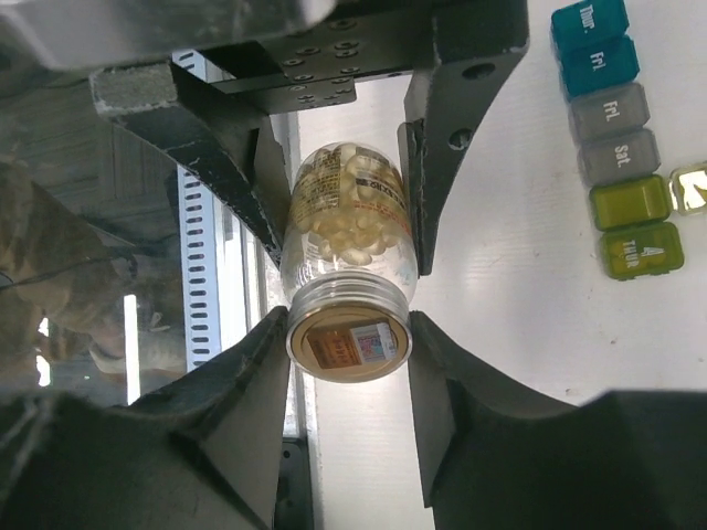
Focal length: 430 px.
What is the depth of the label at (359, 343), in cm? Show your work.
Actual size ≈ 2.5 cm
Edges: (312, 351), (392, 339)
Size in pixels = √((392 - 312)² + (351 - 339)²) = 81 px
Distance = focal length · actual size / size in pixels = 430 · 2.5 / 81 = 13.3 cm
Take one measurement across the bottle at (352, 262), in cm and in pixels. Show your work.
Actual size ≈ 4.8 cm
Edges: (282, 262), (415, 262)
Size in pixels = 415 - 282 = 133 px
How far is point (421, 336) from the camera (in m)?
0.12
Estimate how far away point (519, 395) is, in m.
0.08
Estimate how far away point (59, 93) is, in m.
0.45
